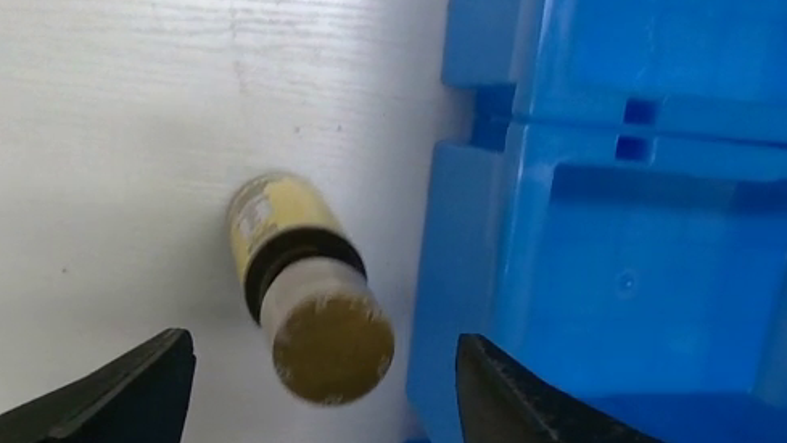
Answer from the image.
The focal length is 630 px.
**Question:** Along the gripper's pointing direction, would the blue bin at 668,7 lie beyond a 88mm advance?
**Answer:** yes

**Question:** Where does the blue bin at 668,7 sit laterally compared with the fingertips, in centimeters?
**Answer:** 15.3cm to the right

